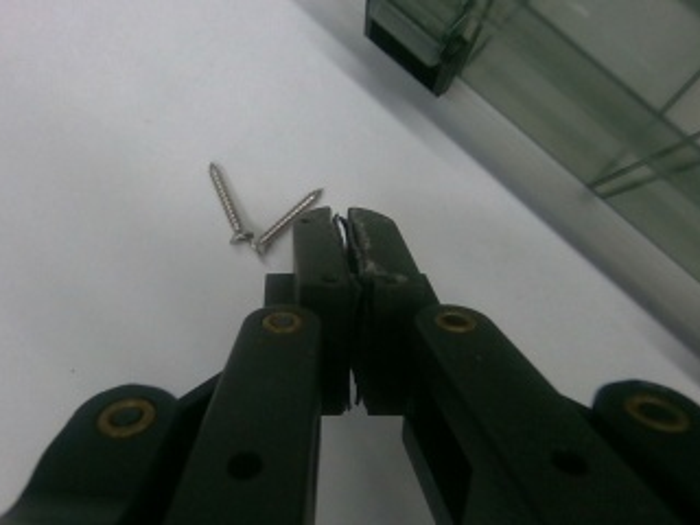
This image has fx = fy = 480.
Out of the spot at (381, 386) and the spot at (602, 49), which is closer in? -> The spot at (381, 386).
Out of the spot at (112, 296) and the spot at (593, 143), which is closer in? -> The spot at (593, 143).
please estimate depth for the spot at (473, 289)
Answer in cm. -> 13.0 centimetres.
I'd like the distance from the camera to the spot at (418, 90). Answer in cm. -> 13.2 centimetres.
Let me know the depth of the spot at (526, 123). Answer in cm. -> 12.4 centimetres.
